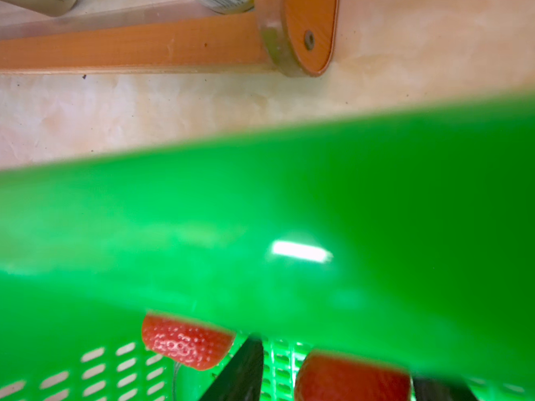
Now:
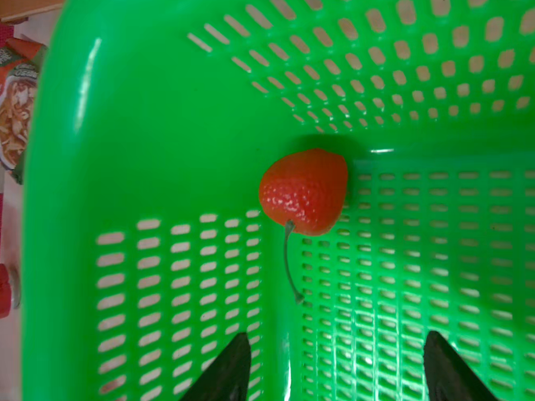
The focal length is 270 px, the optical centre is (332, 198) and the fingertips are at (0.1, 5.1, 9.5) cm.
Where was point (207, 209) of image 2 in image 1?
[92, 346]
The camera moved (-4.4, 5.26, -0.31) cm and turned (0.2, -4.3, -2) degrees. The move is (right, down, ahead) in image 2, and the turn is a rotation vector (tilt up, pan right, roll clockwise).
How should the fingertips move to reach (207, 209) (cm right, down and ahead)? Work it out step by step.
Match in image 1: (92, 346)
Lens distortion: small
Without the rotation = (92, 346) rotated by (-0.2, 4.3, 2) degrees = (121, 331)
Disparity in y = 331 - 209 = 122 px
Pixels from centre = 331 - 198 = 133 px
Depth = (focal length * move down - pixels from centre * move ahead) / disparity = (270 * 5.26 - 133 * (-0.31)) / 122 = (1420.2 - (-41.23)) / 122 = 1461.43 / 122 = 12.0 cm
Right of the camera = (x - centre x) * depth / focal length = (207 - 332) * 12.0 / 270 = -5.6 cm
Down from the camera = (y - centre y) * depth / focal length = (209 - 198) * 12.0 / 270 = 0.5 cm
From the fingertips = (right, down, depth) - fingertips = (-5.6, 0.5, 12.0) - (0.1, 5.1, 9.5) = (-5.7, -4.6, 2.5) cm
Would closing now pinch that exact spot? no
